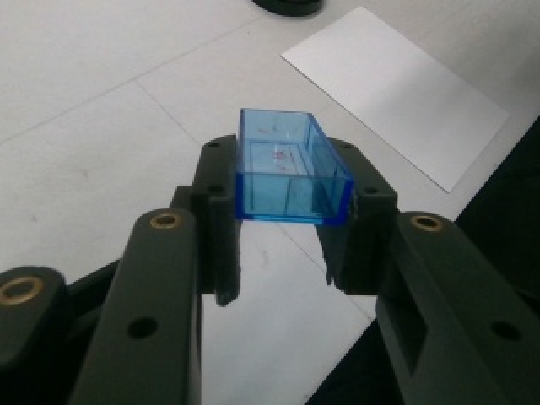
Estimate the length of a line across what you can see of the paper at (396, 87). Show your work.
Physical span ≈ 14.7 cm
Endpoints: (323, 29), (478, 152)
Span in the image = sqrt((478 - 323)^2 + (152 - 29)^2) = 198 px
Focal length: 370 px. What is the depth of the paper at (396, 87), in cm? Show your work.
Distance = focal length * physical span / span in the image = 370 * 14.7 / 198 = 27.5 cm
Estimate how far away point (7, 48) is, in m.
0.227
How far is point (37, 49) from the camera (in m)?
0.230
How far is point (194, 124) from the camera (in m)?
0.223
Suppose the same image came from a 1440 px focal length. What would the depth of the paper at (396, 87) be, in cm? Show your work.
Distance = focal length * physical span / span in the image = 1440 * 14.7 / 198 = 106.9 cm
